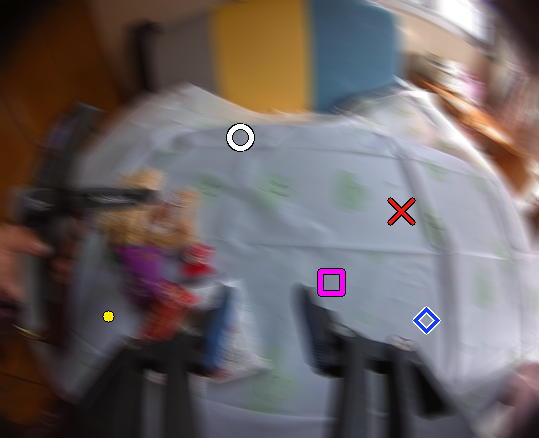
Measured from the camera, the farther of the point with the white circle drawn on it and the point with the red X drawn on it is the point with the white circle drawn on it.
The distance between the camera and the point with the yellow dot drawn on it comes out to 18.2 cm.
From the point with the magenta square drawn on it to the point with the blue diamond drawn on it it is 11.5 cm.
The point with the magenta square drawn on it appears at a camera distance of 18.9 cm.
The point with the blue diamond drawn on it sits 15.1 cm from the camera.
